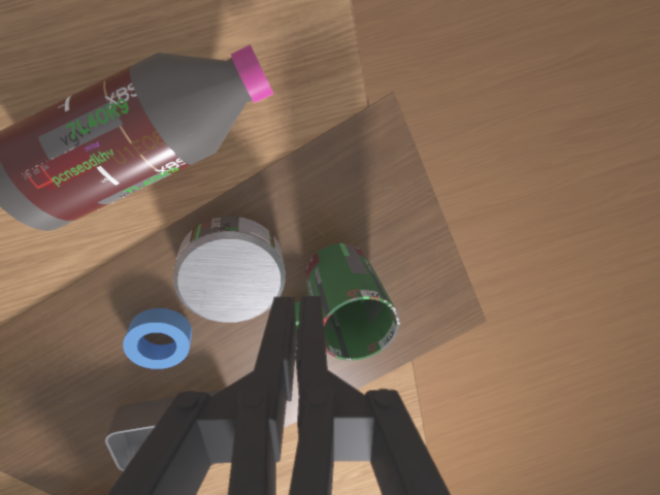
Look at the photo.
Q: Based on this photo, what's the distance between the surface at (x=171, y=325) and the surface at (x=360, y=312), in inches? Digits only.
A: 6.4
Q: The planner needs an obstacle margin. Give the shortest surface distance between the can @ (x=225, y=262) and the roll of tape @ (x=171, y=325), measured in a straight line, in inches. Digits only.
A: 1.2
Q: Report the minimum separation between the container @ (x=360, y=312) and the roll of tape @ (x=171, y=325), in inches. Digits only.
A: 4.4
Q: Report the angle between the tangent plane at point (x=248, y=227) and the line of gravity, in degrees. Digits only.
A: 0
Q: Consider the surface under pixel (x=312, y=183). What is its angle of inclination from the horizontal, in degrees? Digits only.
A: 0
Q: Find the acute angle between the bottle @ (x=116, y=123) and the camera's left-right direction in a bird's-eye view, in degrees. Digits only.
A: 23
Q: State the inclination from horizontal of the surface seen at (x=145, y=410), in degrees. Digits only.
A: 90
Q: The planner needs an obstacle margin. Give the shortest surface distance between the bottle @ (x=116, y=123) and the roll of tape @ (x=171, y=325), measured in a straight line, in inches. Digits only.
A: 4.1
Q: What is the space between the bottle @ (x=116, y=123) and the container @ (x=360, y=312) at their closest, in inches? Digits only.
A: 4.8
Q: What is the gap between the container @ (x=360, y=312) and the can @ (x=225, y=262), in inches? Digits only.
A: 0.9
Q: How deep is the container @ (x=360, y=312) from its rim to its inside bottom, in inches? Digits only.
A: 3.0
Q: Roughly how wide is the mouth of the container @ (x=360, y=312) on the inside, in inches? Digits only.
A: 2.3
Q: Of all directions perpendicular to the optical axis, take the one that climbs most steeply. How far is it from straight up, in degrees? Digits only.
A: 58
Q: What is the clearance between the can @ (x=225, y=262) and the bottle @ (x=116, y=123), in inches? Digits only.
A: 1.9
